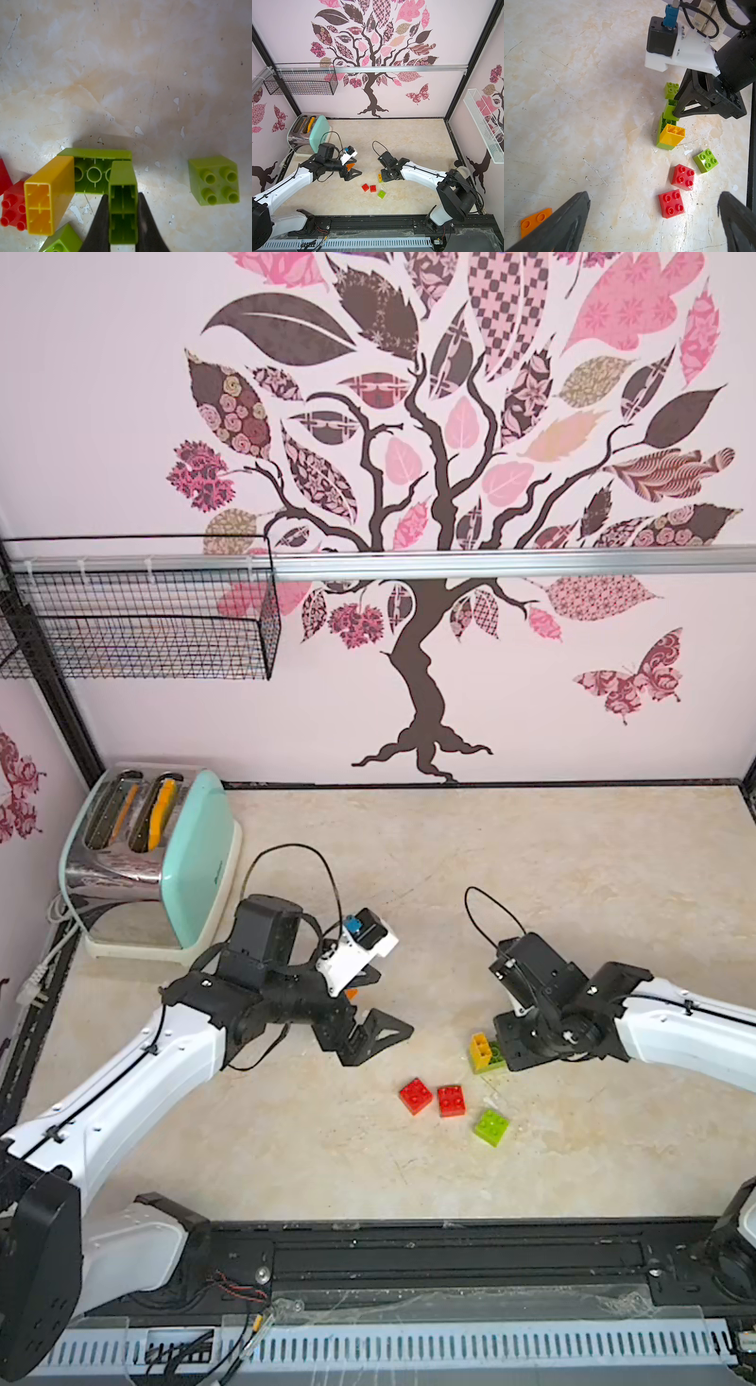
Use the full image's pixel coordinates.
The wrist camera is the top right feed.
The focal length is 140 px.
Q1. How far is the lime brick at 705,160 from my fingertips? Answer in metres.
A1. About 0.198m straight-line.

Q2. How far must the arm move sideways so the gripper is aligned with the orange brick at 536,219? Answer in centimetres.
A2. Looks like 14.7cm to the left.

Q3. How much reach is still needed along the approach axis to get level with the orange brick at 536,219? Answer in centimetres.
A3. Roughly 4.5cm ahead of the tips.

